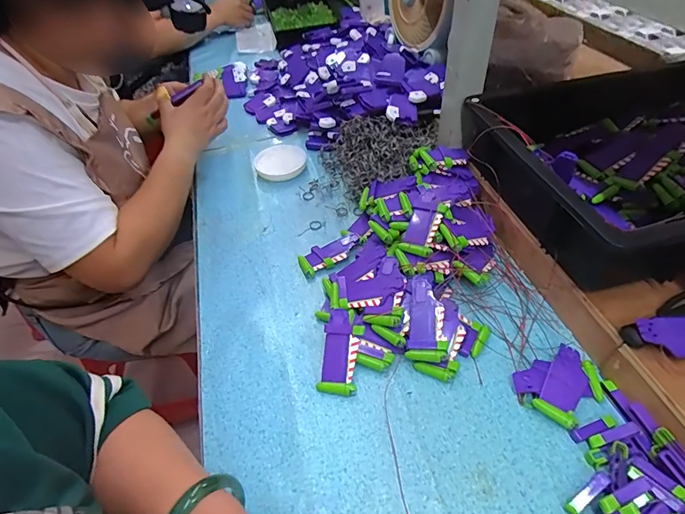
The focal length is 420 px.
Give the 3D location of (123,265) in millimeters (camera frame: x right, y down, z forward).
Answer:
(-327, 12, 624)

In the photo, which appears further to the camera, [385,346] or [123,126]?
[123,126]

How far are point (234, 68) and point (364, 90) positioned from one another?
0.431 meters

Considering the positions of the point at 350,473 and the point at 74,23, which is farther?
the point at 74,23

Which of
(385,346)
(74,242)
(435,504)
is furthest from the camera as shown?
(74,242)

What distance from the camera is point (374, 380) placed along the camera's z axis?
0.456 m

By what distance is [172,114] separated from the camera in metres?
0.673

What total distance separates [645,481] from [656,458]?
1.20 inches

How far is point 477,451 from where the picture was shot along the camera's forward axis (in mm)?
402

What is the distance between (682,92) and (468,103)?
0.349 m

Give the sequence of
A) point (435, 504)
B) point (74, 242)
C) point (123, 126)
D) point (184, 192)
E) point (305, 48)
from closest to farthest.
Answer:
point (435, 504) < point (74, 242) < point (184, 192) < point (123, 126) < point (305, 48)

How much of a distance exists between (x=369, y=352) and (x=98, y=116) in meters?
0.585

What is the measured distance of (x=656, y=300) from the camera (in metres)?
0.434

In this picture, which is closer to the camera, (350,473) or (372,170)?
(350,473)

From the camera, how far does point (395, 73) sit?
0.796 m

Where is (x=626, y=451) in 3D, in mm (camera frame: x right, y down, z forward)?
(256, 176, 377)

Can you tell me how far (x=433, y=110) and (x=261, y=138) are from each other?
0.345m

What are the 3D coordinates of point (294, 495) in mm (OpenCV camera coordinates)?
(-44, 220, 385)

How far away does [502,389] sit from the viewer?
1.449 feet

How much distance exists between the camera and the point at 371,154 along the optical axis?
2.144 ft

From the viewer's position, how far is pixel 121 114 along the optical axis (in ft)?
2.620

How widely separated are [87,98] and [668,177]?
2.687ft

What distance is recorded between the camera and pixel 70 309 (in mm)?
726
